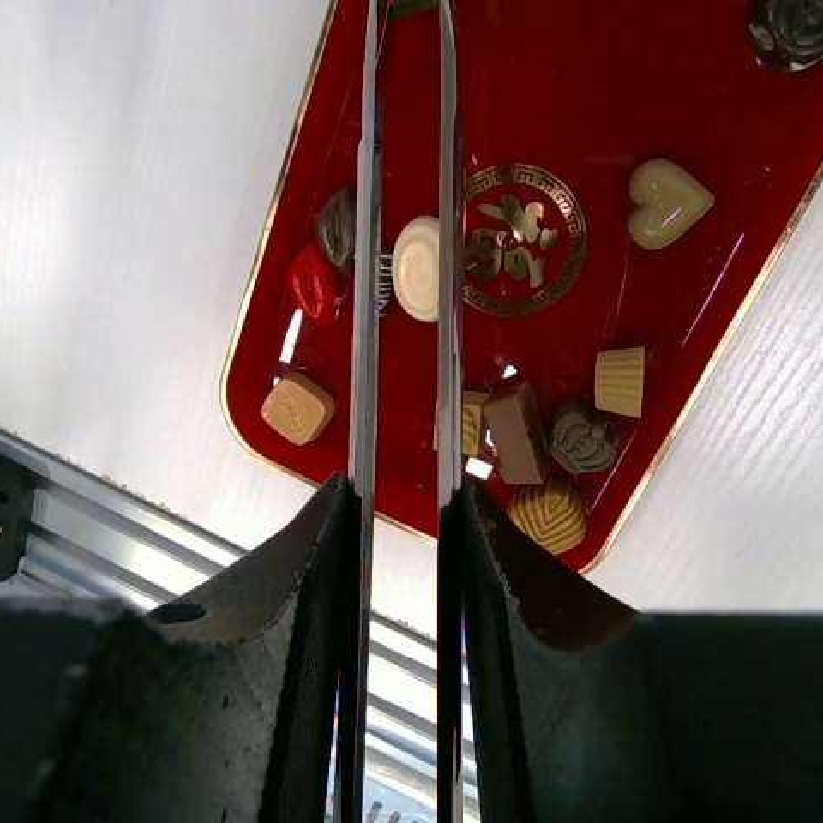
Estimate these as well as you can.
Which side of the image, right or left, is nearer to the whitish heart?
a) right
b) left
a)
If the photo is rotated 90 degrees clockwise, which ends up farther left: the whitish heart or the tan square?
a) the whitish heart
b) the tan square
b)
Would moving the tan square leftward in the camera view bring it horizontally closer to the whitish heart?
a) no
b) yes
a)
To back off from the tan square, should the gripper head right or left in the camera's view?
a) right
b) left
a)
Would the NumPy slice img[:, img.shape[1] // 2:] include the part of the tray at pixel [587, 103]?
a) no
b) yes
b)
